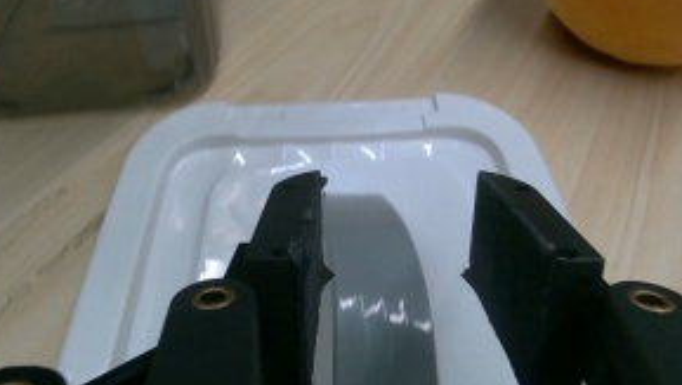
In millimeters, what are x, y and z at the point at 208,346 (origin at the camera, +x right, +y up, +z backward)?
(-15, -18, -61)

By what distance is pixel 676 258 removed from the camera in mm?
189

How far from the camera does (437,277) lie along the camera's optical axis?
0.567ft

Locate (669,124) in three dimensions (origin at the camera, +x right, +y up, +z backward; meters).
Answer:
(0.154, 0.032, -0.234)

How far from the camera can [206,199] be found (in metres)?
0.197

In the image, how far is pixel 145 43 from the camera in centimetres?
21.5

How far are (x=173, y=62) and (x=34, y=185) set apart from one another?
76mm

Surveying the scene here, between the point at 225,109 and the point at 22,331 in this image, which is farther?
the point at 225,109

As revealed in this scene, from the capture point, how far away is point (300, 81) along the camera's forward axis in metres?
0.254

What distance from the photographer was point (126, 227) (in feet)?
0.614

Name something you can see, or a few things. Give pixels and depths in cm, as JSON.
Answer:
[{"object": "white lid", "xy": [147, 190], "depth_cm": 19.8}]

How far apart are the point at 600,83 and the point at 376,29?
0.120m

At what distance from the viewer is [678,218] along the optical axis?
0.201 m

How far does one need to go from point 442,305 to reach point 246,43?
179mm

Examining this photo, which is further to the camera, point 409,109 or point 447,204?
point 409,109

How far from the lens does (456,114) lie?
0.725 feet

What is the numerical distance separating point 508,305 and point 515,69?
0.203 m
